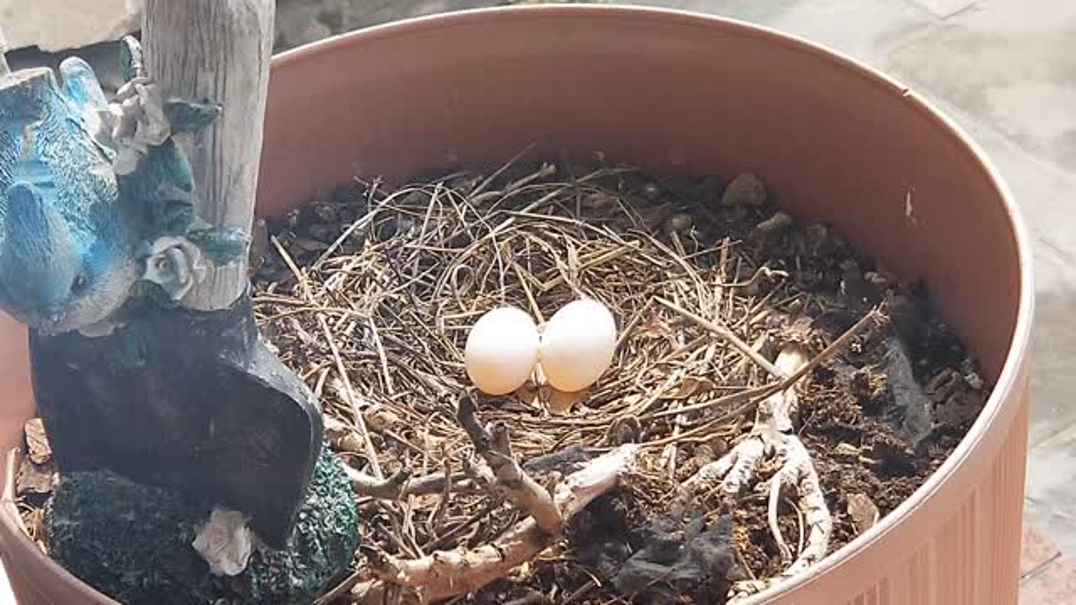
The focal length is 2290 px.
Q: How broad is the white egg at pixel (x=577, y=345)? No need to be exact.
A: About 2 cm.
